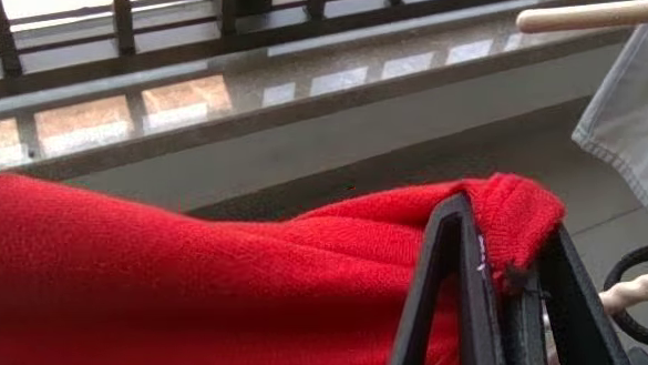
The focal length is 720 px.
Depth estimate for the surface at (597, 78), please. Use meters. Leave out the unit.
1.388
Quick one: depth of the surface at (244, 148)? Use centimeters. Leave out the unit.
106.8
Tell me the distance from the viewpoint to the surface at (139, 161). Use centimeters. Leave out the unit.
98.4
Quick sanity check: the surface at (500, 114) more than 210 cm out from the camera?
No.
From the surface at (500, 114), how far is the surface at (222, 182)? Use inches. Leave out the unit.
21.4
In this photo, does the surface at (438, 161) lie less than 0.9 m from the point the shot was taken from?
No.
